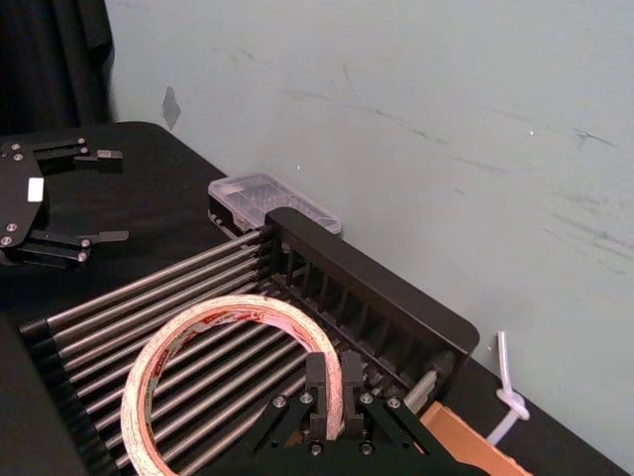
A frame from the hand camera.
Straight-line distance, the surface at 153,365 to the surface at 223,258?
177mm.
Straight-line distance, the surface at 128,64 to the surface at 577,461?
926mm.
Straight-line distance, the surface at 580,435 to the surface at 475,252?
177mm.
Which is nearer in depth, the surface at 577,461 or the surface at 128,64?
The surface at 577,461.
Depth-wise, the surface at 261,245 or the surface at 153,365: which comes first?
The surface at 153,365.
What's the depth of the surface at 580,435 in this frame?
327mm.
